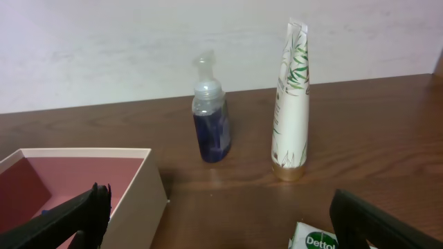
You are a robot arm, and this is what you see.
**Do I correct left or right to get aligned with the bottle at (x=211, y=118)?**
left

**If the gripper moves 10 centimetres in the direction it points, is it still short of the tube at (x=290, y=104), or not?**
yes

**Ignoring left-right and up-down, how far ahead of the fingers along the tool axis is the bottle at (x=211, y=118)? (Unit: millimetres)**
233

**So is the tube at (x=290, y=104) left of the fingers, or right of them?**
right

